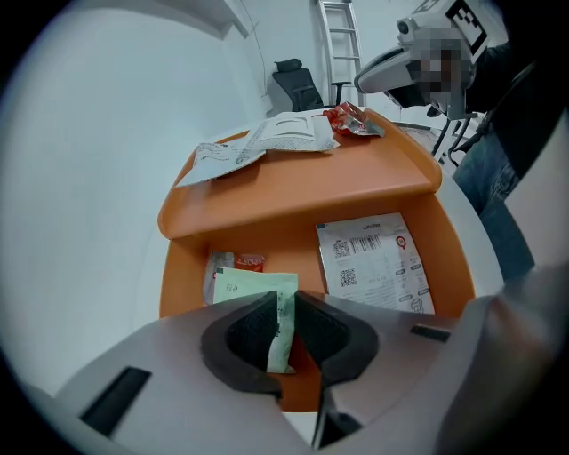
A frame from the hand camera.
**Question:** Give me the direct distance from the pale green packet seen at (258, 286) to the red-and-silver packet seen at (233, 264). [cm]
**Answer:** The vector from the pale green packet seen at (258, 286) to the red-and-silver packet seen at (233, 264) has a length of 3.7 centimeters.

**Question:** How far are the printed white sheet seen at (373, 263) and the white packets seen at (289, 133) from each other, in cm?
**Answer:** The printed white sheet seen at (373, 263) and the white packets seen at (289, 133) are 13.9 centimeters apart.

**Question:** As seen in the photo, which lies farther from the camera: the orange tray seen at (293, 192) or the red-and-silver packet seen at (233, 264)?
**Answer:** Of the orange tray seen at (293, 192) and the red-and-silver packet seen at (233, 264), the camera is farther from the red-and-silver packet.

**Question:** Looking at this photo, what's the depth of the white packets seen at (289, 133), in cm?
**Answer:** The depth at the white packets seen at (289, 133) is 10.5 centimeters.

**Question:** i need the depth for the printed white sheet seen at (373, 263)
[cm]
**Answer:** Along the camera's viewing axis, the printed white sheet seen at (373, 263) is 10.6 centimeters out.

**Question:** Can you tell how far the pale green packet seen at (258, 286) is from the camera, in cm?
**Answer:** The depth at the pale green packet seen at (258, 286) is 11.7 centimeters.

**Question:** What's the range from the camera to the point at (174, 281), in cm?
**Answer:** From where the picture was taken, the point at (174, 281) is about 9.5 centimeters away.

